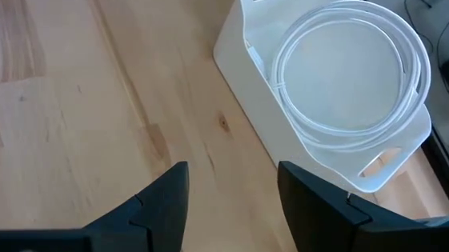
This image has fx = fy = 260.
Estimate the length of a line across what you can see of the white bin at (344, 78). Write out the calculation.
Actual span ≈ 21.8 cm
Edge pixels: (216, 43), (430, 118)
Span in pixels = √((430 - 216)² + (118 - 43)²) = 227 px
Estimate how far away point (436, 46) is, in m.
2.168
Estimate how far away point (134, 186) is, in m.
0.210
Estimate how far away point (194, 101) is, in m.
0.251
